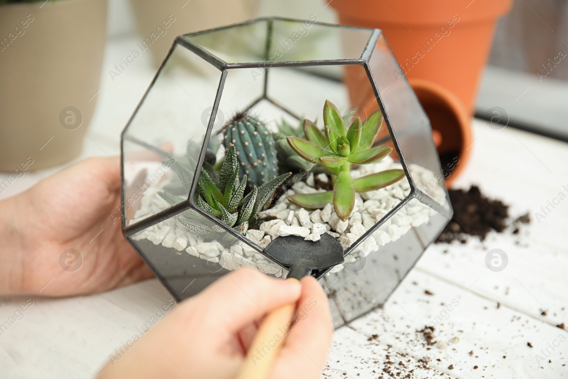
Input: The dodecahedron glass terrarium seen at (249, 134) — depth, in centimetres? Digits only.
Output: 35.8
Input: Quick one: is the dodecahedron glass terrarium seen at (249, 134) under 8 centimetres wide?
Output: no
